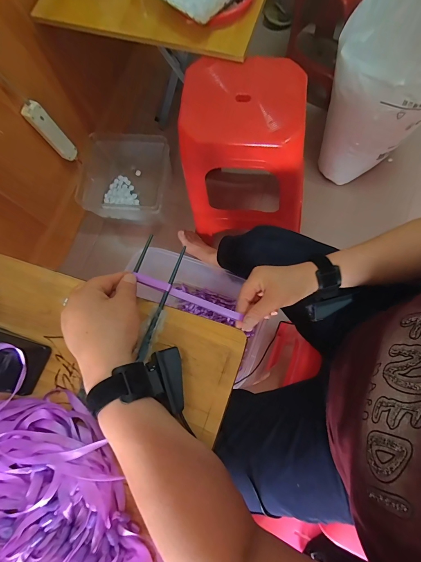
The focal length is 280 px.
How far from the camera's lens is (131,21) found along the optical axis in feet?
3.275

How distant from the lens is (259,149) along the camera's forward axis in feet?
2.395

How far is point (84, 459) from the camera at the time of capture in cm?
29.4

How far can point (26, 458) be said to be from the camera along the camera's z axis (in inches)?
11.93

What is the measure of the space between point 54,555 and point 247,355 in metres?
0.585

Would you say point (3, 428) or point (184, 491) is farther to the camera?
point (3, 428)

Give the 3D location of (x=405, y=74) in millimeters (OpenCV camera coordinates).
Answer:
(552, -562, 772)

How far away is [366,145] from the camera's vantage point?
3.252 ft

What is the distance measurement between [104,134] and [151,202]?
0.318 meters

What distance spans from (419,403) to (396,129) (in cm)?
105.2

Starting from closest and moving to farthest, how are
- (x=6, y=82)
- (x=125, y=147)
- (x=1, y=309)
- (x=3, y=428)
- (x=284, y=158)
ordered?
(x=3, y=428) < (x=1, y=309) < (x=284, y=158) < (x=6, y=82) < (x=125, y=147)

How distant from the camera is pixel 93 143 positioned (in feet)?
4.130

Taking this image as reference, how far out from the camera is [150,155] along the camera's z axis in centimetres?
126.1

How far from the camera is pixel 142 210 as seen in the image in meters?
1.131

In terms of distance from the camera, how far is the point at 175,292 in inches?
15.15

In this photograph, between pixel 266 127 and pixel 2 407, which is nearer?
pixel 2 407

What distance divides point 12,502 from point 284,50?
1.948 m

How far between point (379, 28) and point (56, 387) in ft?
3.747

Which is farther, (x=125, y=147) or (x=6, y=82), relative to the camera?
(x=125, y=147)

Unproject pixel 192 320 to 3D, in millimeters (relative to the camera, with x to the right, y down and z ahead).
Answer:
(-17, 54, 349)

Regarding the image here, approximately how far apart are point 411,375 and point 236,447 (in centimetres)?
32.3

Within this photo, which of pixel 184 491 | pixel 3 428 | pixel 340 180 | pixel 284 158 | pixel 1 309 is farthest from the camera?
pixel 340 180

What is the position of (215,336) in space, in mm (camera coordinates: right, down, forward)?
(11, 72, 336)
